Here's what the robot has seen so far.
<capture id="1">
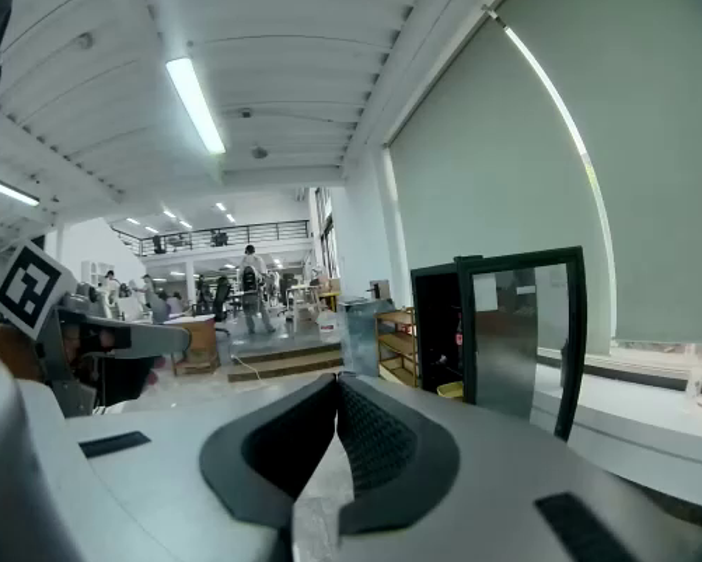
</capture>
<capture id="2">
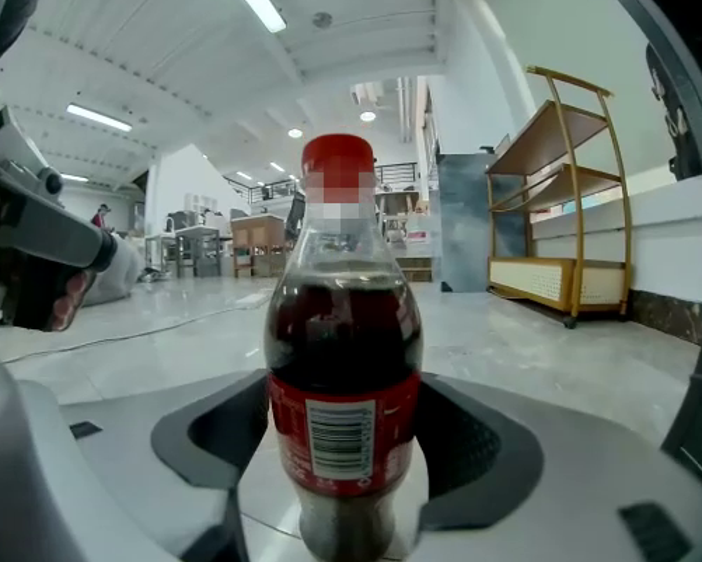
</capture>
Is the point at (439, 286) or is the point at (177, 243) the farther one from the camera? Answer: the point at (177, 243)
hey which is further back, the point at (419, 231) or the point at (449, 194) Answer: the point at (419, 231)
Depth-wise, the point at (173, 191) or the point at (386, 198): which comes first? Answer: the point at (386, 198)
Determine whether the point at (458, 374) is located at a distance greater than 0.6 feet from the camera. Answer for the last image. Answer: yep
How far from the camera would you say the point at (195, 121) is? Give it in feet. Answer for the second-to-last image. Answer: about 4.1 feet
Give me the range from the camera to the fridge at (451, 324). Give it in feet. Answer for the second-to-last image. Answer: about 3.2 feet
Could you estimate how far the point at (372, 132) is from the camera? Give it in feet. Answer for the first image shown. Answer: about 7.1 feet
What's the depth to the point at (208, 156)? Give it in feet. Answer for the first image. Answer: about 6.9 feet
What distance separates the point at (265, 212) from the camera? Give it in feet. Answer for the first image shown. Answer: about 15.9 feet
